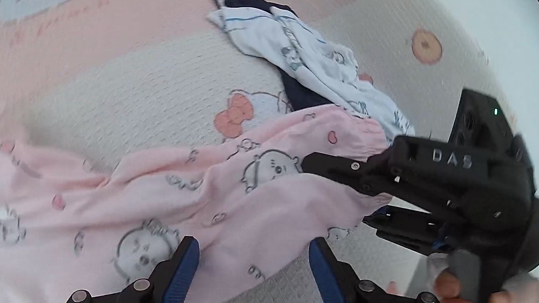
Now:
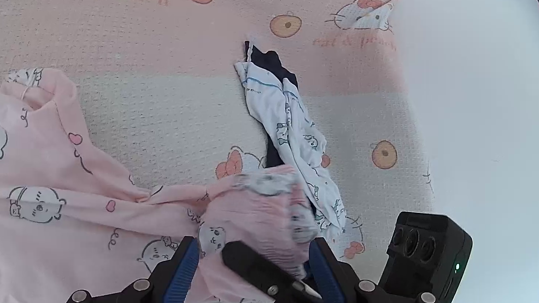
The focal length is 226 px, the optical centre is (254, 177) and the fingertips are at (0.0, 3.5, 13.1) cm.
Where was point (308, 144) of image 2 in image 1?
[332, 61]
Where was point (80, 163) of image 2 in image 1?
[22, 169]
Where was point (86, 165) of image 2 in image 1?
[32, 169]
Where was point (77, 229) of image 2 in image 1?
[43, 240]
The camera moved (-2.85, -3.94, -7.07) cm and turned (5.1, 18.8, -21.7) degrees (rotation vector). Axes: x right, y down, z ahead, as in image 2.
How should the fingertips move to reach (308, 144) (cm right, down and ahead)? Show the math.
In image 1: (332, 61)
Lens distortion: too large to triangulate
Depth by eye ≈ 33.6 cm
Right of the camera ≈ 8.3 cm
Down from the camera ≈ -5.0 cm
From the fingertips = (right, down, depth) - fingertips = (8.3, -5.0, 33.6) - (0.0, 3.5, 13.1) = (8.3, -8.5, 20.5) cm
Between the fingers? no
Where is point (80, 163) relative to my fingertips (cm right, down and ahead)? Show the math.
In image 1: (22, 169)
Lens distortion: too large to triangulate
Depth by eye ≈ 12.0 cm
Right of the camera ≈ -11.9 cm
Down from the camera ≈ -1.0 cm
From the fingertips = (right, down, depth) - fingertips = (-11.9, -1.0, 12.0) - (0.0, 3.5, 13.1) = (-11.9, -4.5, -1.1) cm
Between the fingers? no
